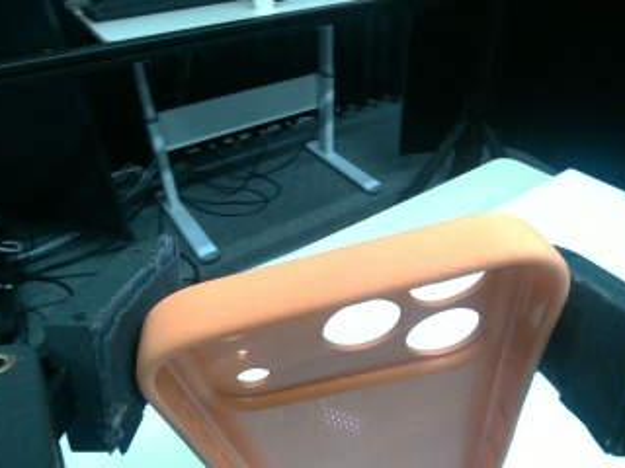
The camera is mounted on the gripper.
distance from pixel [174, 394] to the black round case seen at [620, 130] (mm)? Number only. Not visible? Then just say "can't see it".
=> can't see it
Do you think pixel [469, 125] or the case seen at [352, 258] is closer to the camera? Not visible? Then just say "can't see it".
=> case seen at [352, 258]
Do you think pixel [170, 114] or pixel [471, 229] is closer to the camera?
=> pixel [471, 229]
